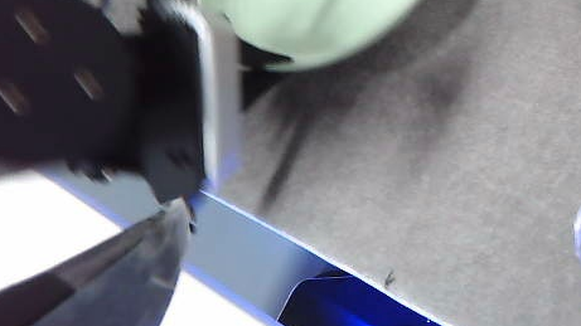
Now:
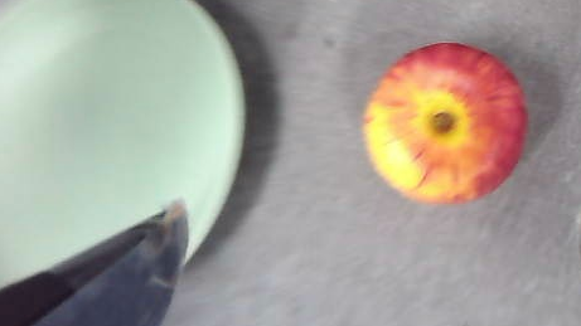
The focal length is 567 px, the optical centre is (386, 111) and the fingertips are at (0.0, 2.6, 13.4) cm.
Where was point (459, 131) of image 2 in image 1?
out of view
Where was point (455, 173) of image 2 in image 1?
out of view
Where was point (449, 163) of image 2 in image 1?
out of view
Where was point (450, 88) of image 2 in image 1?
out of view
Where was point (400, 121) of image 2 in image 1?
out of view
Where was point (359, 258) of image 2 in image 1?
[562, 94]
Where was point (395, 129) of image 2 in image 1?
out of view
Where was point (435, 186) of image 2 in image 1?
out of view
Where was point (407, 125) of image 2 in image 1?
out of view
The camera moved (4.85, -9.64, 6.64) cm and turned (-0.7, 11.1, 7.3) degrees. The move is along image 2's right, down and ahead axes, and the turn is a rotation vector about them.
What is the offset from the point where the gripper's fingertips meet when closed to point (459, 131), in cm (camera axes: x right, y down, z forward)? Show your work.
Same point in image 1: out of view, so can't triangulate
Depth by eye ≈ 22.8 cm
Right of the camera = (x − centre x) × depth / focal length = (459 − 386) × 22.8 / 567 = 2.9 cm
Down from the camera = (y − centre y) × depth / focal length = (131 − 111) × 22.8 / 567 = 0.8 cm
From the fingertips = (right, down, depth) − fingertips = (2.9, 0.8, 22.8) − (0.0, 2.6, 13.4) = (2.9, -1.8, 9.4) cm
Between the fingers? no
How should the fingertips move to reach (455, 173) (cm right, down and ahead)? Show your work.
Same point in image 1: out of view, so can't triangulate
Depth by eye ≈ 22.4 cm
Right of the camera = (x − centre x) × depth / focal length = (455 − 386) × 22.4 / 567 = 2.7 cm
Down from the camera = (y − centre y) × depth / focal length = (173 − 111) × 22.4 / 567 = 2.4 cm
From the fingertips = (right, down, depth) − fingertips = (2.7, 2.4, 22.4) − (0.0, 2.6, 13.4) = (2.7, -0.2, 9.0) cm
Between the fingers? no
